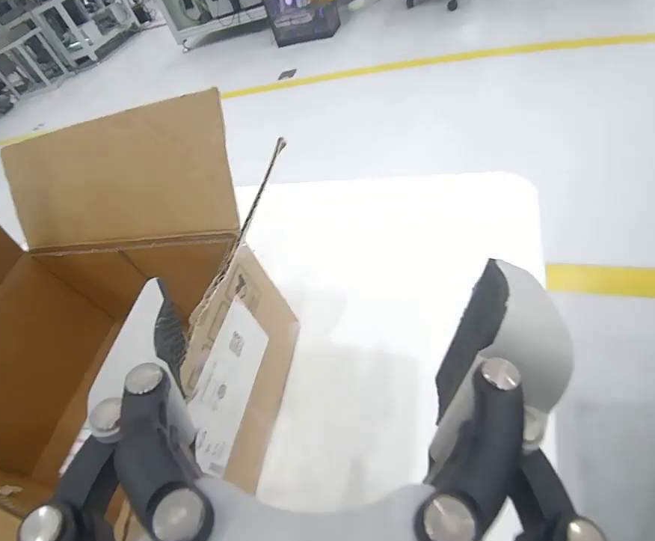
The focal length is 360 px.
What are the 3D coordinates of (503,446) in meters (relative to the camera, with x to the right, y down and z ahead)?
(0.034, 0.035, 0.069)

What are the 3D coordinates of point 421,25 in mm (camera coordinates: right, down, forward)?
(613, -1621, 2347)

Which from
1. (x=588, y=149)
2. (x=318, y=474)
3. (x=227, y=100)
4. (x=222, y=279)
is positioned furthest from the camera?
(x=227, y=100)

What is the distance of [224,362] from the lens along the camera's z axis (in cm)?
28.1

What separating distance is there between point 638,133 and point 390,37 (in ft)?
5.491

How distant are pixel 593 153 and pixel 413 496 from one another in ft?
5.238

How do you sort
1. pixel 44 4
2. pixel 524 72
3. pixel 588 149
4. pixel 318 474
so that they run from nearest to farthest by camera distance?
1. pixel 318 474
2. pixel 588 149
3. pixel 524 72
4. pixel 44 4

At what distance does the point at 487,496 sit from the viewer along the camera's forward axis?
63 mm

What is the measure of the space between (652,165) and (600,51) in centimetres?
87.5

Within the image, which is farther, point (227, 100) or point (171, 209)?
point (227, 100)

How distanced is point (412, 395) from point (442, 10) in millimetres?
2903

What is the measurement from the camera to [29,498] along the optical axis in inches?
10.14

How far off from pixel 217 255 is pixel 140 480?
0.954ft

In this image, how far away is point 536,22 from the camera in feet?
6.443

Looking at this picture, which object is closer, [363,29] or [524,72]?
[524,72]

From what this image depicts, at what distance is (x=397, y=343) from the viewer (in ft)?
1.263

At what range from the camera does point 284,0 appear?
2.568m

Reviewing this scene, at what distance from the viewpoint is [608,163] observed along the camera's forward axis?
1219 mm

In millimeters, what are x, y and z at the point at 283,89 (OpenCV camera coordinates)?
(-296, -1156, 2295)

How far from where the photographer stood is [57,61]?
4036 millimetres

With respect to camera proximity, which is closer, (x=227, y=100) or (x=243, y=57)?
(x=227, y=100)

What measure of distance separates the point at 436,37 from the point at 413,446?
252.3cm

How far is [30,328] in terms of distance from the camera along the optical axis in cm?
40.6
